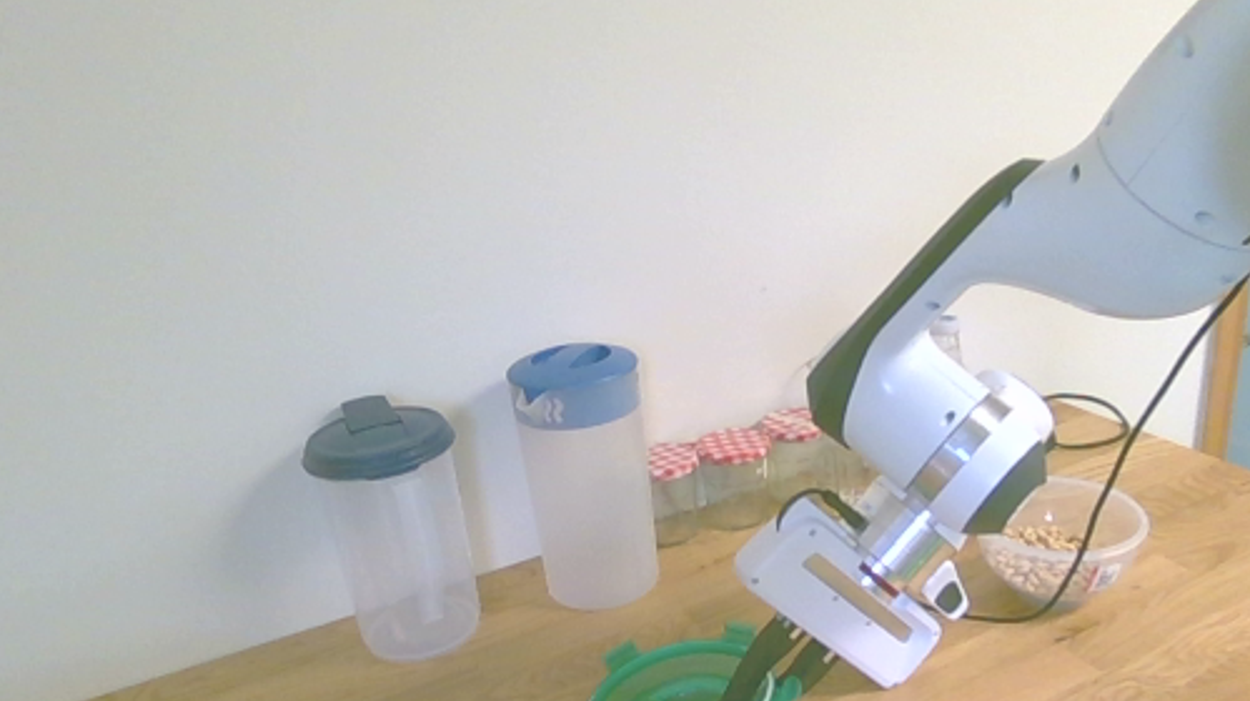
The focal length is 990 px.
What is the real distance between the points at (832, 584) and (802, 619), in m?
0.036
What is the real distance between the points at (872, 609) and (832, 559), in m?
0.066
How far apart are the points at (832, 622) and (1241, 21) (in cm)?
49.6
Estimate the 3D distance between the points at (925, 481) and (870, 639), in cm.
18.0
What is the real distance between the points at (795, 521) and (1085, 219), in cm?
32.1
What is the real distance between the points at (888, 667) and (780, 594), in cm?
13.6
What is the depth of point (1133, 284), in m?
0.506
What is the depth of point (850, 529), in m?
0.771
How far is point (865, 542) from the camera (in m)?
0.762
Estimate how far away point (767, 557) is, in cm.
73.5
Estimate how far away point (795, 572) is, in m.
0.747
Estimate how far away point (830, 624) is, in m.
0.779
